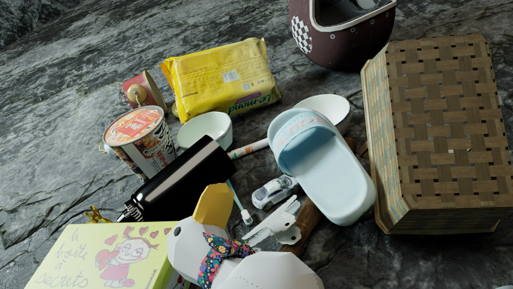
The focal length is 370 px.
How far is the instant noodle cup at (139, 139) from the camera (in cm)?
72.9
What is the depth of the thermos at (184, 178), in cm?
62.3
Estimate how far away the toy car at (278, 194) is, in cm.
60.6
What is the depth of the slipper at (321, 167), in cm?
53.6
